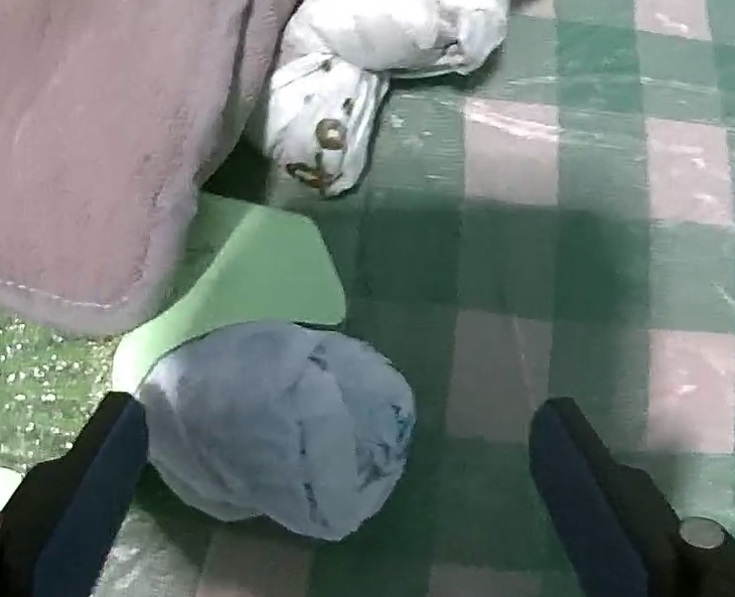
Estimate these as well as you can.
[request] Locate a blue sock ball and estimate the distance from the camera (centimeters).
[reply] (283,424), 11.2 cm
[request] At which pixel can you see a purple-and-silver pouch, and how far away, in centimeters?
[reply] I don't see the purple-and-silver pouch anywhere in the frame.
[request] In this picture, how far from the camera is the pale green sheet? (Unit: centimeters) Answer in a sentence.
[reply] Its depth is about 17.2 cm.
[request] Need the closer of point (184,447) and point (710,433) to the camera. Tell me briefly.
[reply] Point (184,447).
